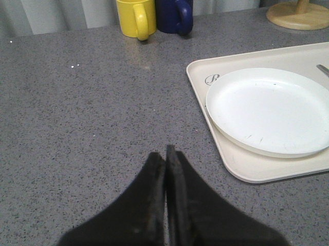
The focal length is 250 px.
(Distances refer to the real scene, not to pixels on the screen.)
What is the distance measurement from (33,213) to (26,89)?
257 mm

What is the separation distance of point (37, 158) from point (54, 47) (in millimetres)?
326

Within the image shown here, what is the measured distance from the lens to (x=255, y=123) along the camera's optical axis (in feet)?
1.185

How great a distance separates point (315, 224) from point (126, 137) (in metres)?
0.244

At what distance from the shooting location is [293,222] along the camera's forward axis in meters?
0.260

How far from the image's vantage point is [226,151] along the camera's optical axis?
32.9 centimetres

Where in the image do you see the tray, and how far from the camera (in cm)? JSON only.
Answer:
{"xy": [241, 169], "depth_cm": 30.8}

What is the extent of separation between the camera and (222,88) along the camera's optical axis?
420 millimetres

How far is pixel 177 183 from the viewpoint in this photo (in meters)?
0.088

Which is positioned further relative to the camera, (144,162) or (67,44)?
(67,44)

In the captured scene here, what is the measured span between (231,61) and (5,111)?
408mm

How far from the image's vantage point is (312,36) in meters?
0.546

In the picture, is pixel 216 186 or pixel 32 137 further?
pixel 32 137

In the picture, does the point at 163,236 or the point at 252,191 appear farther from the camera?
the point at 252,191

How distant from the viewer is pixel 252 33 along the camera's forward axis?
0.574 m

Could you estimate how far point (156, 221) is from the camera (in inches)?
2.72

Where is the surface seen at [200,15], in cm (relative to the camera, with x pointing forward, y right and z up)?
(67.1, 9.3, 25.6)

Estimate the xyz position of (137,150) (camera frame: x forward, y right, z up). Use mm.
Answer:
(340, -38, -53)
